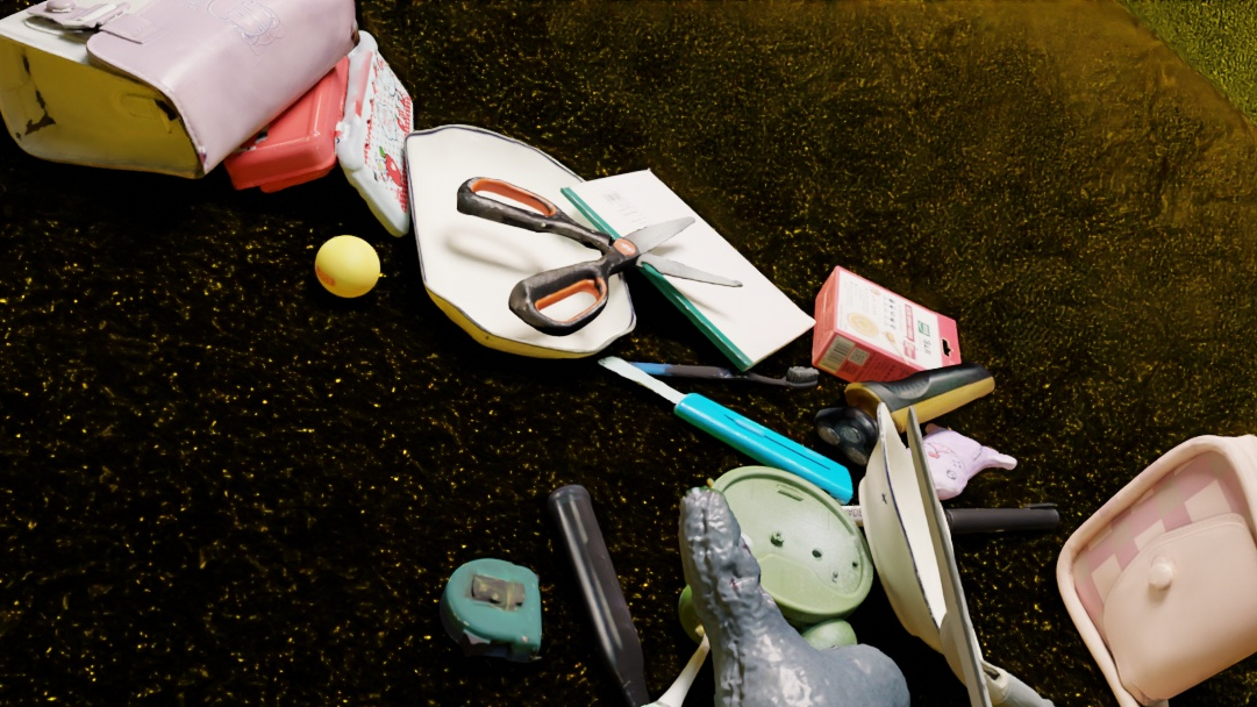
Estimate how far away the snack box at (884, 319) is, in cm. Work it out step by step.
Edges: (817, 295), (960, 362)
Actual size parallel to the image plane ≈ 14.1 cm
Size in the image = √((960 - 817)² + (362 - 295)²) = 158 px
Focal length ≈ 1070 px
Depth = focal length × actual size / size in the image = 1070 × 14.1 / 158 = 95.5 cm
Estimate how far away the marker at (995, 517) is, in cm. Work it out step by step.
Edges: (947, 522), (1059, 516)
Actual size parallel to the image plane ≈ 9.0 cm
Size in the image = √((1059 - 947)² + (522 - 516)²) = 112 px
Depth = focal length × actual size / size in the image = 1070 × 9.0 / 112 = 86.0 cm
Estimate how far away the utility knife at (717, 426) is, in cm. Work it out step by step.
Edges: (599, 362), (853, 490)
Actual size parallel to the image plane ≈ 20.9 cm
Size in the image = √((853 - 599)² + (490 - 362)²) = 284 px
Depth = focal length × actual size / size in the image = 1070 × 20.9 / 284 = 78.7 cm
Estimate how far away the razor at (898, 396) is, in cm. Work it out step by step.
Edges: (828, 444), (972, 362)
Actual size parallel to the image plane ≈ 13.3 cm
Size in the image = √((972 - 828)² + (444 - 362)²) = 166 px
Depth = focal length × actual size / size in the image = 1070 × 13.3 / 166 = 85.7 cm
